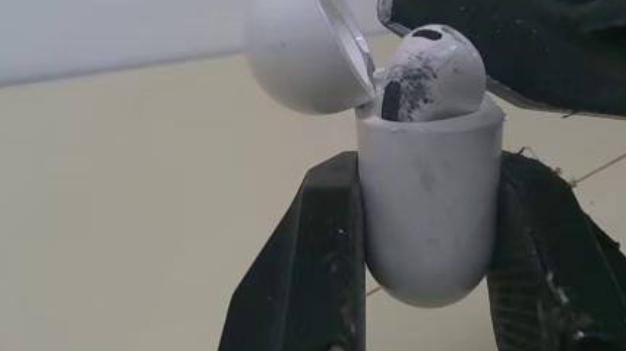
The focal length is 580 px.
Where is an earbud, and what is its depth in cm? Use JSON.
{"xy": [436, 73], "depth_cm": 7.8}
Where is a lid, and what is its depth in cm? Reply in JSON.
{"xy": [309, 59], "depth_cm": 7.1}
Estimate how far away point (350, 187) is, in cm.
7.8
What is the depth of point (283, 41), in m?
0.070
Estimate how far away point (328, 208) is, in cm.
7.4
